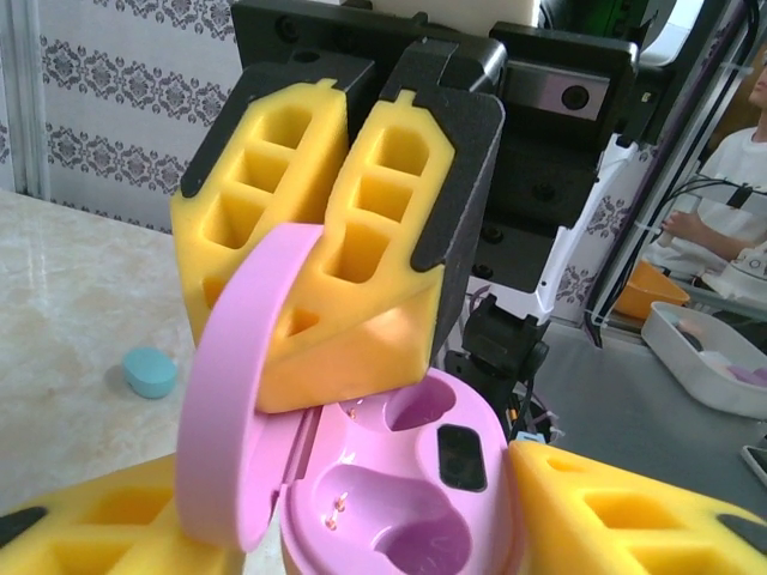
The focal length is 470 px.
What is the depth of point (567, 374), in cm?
71.3
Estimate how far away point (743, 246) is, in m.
1.221
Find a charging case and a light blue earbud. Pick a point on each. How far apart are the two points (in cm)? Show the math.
Charging case: pixel (408, 504), depth: about 7.9 cm
Light blue earbud: pixel (150, 373), depth: about 46.0 cm
Offset across the image: about 23.0 cm
Depth offset = 46.0 - 7.9 = 38.1 cm
Distance = sqrt(offset across the image^2 + depth offset^2) = sqrt(23.0^2 + 38.1^2) = 44.5 cm
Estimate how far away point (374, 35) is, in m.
0.109
